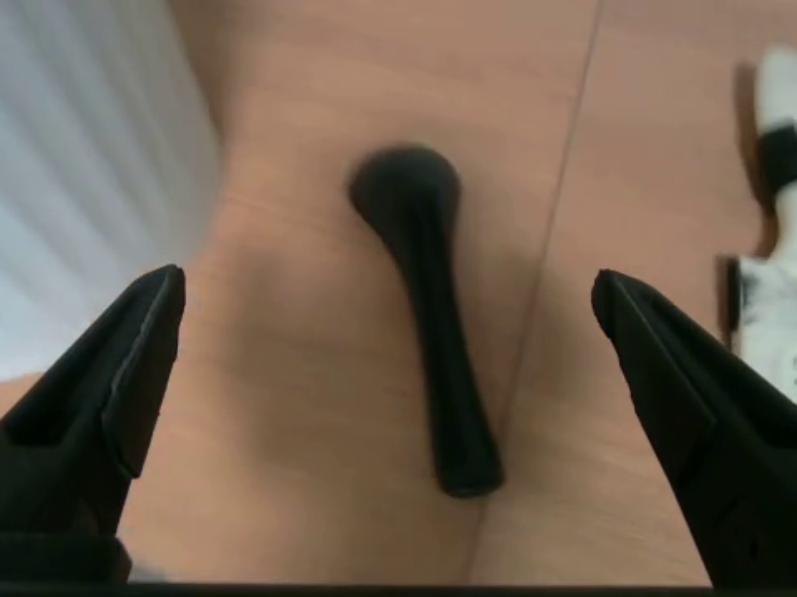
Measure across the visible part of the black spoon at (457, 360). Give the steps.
Physical size: about 13.3 cm
Edge pixels: (391, 148), (497, 489)
Size in pixels = sqrt((497 - 391)^2 + (489 - 148)^2) = 357 px
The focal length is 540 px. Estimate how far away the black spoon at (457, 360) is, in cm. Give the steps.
Distance from the camera = focal length * physical size / size in pixels = 540 * 13.3 / 357 = 20.1 cm
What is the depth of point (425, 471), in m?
0.177
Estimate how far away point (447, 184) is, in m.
0.216
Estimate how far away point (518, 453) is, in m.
0.179
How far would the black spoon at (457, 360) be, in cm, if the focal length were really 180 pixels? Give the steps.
Distance from the camera = focal length * physical size / size in pixels = 180 * 13.3 / 357 = 6.7 cm
